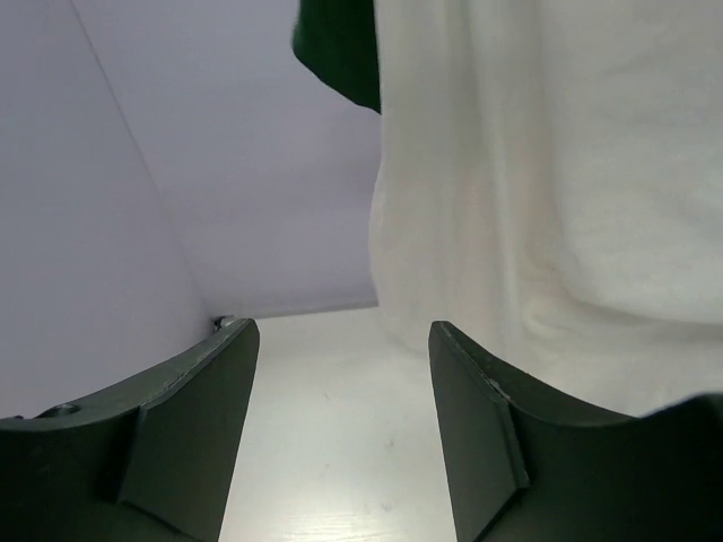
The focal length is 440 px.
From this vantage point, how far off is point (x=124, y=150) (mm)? It's roughly 601 mm from the lens.
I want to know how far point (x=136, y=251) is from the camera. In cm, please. 60.8 cm or so.
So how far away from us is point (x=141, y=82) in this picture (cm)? It's 58.5 cm away.
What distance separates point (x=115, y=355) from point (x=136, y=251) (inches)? approx 6.0 in
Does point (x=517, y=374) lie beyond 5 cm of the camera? yes
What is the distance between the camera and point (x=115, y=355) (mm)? 531 mm, roughly.
